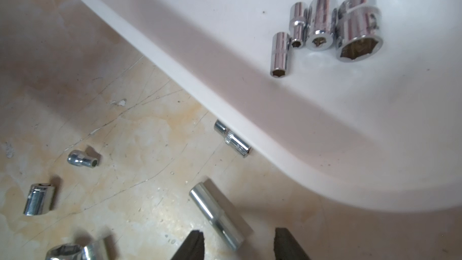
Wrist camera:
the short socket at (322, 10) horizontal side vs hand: right
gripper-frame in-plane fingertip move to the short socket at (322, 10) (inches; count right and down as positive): [2.1, -4.4]
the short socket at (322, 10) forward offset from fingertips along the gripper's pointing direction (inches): 2.8
